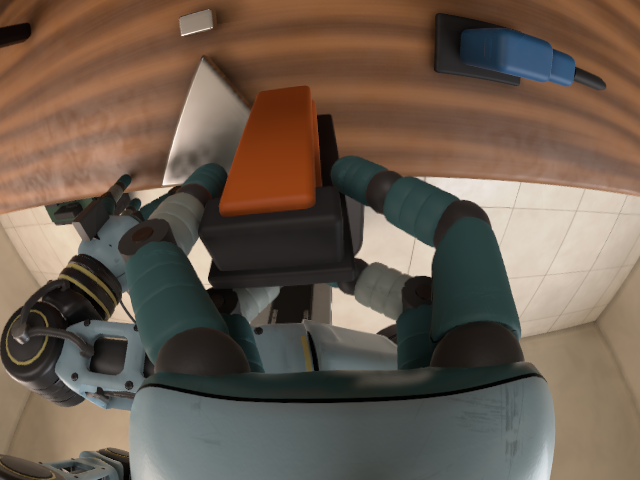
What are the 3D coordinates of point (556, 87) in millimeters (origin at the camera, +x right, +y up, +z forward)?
(264, 170, 208)

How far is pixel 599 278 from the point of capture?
1.465 meters

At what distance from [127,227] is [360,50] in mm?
257

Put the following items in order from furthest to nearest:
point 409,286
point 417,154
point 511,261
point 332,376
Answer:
point 511,261 → point 417,154 → point 409,286 → point 332,376

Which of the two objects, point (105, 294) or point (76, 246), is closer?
point (105, 294)

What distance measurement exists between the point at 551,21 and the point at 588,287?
239.8cm

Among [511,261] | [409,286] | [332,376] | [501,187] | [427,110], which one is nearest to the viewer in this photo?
[332,376]

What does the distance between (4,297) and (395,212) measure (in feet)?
10.272

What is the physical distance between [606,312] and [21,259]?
5547 mm

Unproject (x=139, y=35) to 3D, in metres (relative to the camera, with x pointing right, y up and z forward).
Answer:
(-0.186, 0.211, 0.199)

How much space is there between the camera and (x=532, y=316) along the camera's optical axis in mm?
1712

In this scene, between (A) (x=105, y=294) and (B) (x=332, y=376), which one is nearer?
(B) (x=332, y=376)

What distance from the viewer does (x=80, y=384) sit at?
115mm

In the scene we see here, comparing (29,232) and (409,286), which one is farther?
(29,232)

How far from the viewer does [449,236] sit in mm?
67

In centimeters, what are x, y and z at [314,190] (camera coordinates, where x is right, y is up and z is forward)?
(-0.2, 1.6, 9.1)

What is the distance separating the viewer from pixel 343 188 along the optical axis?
0.106m

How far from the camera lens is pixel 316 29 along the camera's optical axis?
207 mm

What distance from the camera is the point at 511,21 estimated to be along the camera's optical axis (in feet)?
0.580

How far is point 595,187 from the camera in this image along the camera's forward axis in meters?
0.275

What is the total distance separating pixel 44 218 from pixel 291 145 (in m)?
2.257

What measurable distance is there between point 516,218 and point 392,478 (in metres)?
1.546

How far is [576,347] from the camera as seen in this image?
1.673 m
